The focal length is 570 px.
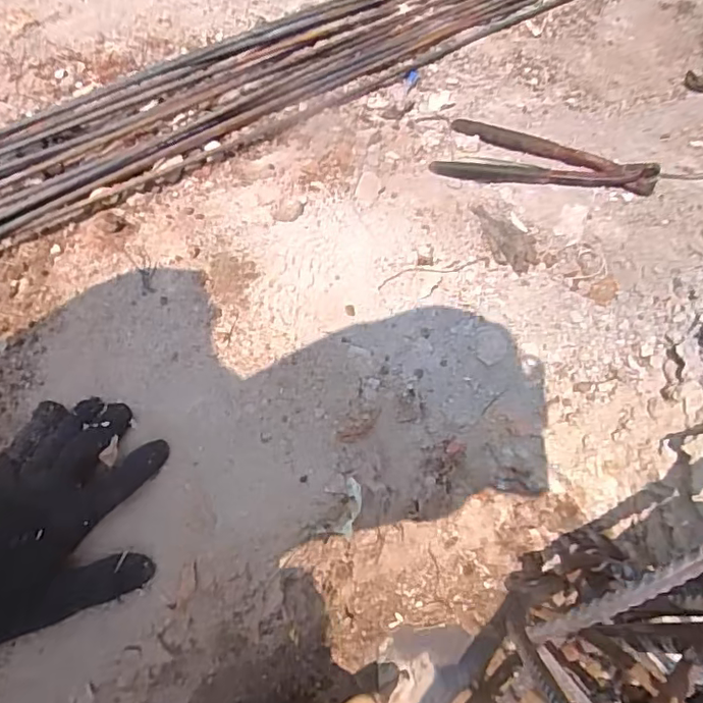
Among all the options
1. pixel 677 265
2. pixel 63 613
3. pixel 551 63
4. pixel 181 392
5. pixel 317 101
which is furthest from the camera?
pixel 551 63

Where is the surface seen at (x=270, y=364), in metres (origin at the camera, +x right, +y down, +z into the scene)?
(-0.070, 0.011, 0.497)

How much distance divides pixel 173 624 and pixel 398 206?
0.442m

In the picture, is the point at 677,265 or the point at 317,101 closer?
the point at 677,265

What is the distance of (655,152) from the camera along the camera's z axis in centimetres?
66.0

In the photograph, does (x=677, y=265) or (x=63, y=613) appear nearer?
(x=63, y=613)

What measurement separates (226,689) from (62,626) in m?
0.181

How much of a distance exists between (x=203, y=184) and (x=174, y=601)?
41.7 cm

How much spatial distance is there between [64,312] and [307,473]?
0.887ft

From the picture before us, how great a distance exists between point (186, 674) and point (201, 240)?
0.384m

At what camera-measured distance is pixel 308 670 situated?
0.543m

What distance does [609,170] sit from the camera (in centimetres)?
59.3

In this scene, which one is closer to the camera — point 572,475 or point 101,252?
point 572,475

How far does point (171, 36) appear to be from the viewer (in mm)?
772

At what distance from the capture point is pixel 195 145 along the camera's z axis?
61.7 centimetres

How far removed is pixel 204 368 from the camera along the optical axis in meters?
0.489

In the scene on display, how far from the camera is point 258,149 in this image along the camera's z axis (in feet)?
2.132

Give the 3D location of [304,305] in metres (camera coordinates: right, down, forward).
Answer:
(-0.044, -0.043, 0.536)

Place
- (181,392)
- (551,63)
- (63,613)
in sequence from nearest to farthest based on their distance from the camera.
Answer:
(63,613) < (181,392) < (551,63)

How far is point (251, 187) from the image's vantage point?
0.623 meters

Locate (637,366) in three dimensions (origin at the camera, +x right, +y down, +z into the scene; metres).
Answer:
(0.249, 0.013, 0.499)

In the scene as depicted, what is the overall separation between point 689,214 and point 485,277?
0.703ft

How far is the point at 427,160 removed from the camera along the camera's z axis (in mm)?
652
